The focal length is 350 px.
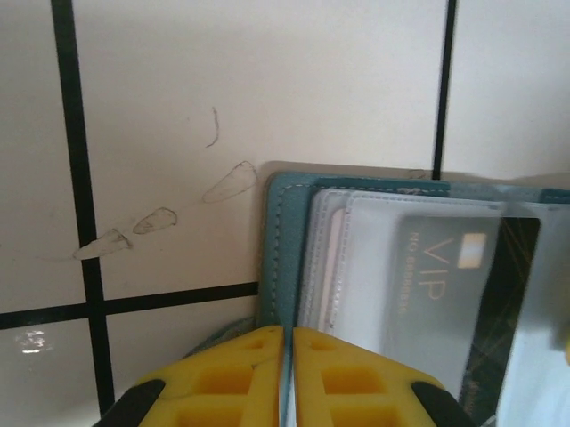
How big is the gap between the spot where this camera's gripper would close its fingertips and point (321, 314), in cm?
1.4

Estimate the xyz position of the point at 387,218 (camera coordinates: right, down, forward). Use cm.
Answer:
(3.0, 0.1, 10.2)

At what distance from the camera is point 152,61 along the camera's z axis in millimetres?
79

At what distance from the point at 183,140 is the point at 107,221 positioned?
26mm

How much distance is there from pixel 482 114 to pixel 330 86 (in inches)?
2.16

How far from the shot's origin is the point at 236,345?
0.256ft

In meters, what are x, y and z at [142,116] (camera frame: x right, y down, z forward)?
(-0.032, -0.023, 0.081)

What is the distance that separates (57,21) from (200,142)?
37 mm

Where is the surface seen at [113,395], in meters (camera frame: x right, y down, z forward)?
(-0.044, 0.047, 0.091)

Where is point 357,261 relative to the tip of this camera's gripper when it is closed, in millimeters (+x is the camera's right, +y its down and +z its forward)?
(20, -21, 8)

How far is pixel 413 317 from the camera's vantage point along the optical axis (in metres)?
0.11

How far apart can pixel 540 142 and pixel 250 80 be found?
106 millimetres

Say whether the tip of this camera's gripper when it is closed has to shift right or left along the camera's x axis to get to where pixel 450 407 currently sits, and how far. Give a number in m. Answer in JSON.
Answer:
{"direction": "right", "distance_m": 0.025}

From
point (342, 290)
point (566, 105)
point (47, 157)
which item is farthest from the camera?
point (566, 105)

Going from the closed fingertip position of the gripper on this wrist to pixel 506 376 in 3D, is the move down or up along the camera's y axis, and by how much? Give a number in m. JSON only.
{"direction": "down", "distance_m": 0.027}

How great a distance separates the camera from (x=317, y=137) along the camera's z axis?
0.10 metres

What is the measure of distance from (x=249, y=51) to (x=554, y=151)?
116mm

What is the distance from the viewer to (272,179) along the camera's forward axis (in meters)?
0.09

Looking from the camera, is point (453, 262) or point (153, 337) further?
point (453, 262)

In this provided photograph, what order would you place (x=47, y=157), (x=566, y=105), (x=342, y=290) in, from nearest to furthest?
(x=47, y=157)
(x=342, y=290)
(x=566, y=105)

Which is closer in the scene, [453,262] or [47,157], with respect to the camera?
[47,157]

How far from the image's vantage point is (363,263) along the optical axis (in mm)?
102

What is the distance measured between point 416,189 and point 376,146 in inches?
0.72

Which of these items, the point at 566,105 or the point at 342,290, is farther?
the point at 566,105

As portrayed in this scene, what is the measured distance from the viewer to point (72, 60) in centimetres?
7.4

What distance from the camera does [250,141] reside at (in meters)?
0.09

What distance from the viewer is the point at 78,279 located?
8.3 cm
